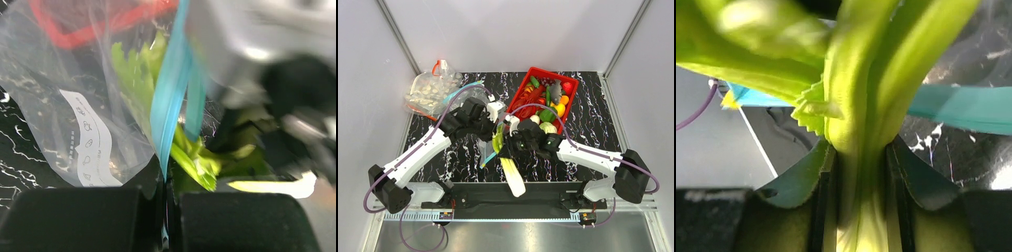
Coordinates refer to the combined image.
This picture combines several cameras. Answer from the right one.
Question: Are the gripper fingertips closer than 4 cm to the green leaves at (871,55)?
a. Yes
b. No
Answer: b. No

